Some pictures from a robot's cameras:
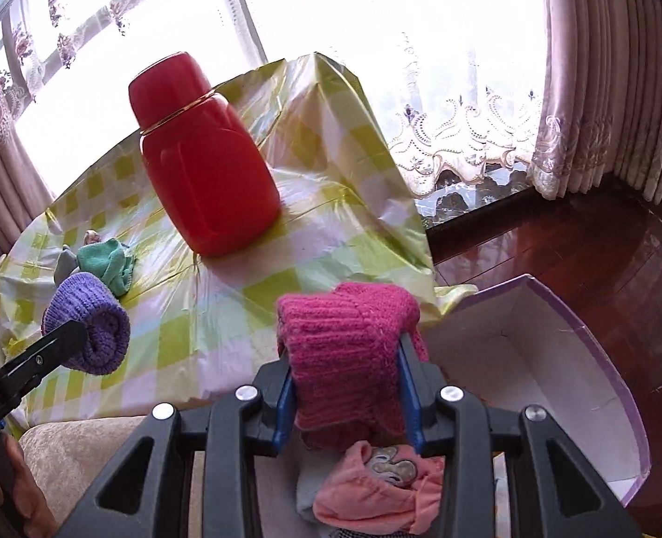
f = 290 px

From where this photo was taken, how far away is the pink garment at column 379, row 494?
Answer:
7in.
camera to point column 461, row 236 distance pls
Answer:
41in.
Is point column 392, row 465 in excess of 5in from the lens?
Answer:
Yes.
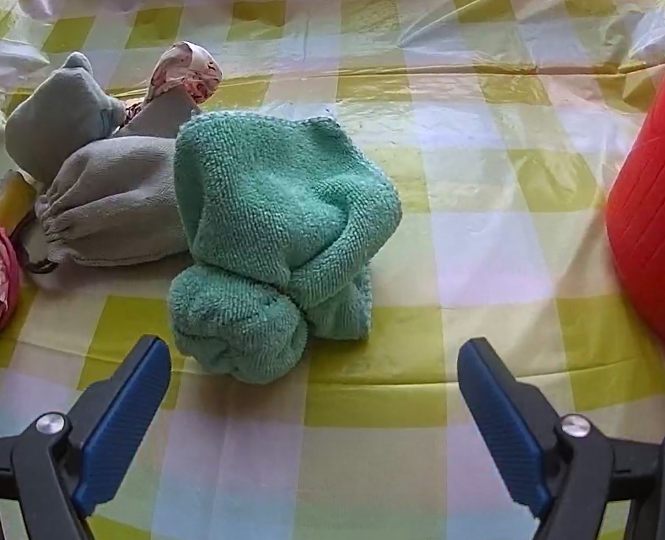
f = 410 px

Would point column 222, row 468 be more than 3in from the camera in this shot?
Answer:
Yes.
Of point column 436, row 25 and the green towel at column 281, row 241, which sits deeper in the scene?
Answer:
Point column 436, row 25.
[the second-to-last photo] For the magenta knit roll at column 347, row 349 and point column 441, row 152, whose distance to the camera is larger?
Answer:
Point column 441, row 152.
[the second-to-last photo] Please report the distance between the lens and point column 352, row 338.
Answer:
4in.
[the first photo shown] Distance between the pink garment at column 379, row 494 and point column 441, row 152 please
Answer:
41in.
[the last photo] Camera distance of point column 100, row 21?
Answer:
14in.
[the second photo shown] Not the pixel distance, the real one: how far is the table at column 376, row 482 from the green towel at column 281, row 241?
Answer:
4in.
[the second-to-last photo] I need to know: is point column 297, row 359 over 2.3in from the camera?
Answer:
Yes.
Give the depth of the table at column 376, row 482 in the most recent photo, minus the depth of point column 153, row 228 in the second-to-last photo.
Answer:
-12in.
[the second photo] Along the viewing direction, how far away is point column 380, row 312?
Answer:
7in.
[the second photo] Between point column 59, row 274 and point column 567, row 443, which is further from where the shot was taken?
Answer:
Point column 59, row 274.
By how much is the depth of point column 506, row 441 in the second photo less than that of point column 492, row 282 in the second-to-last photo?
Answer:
31in.
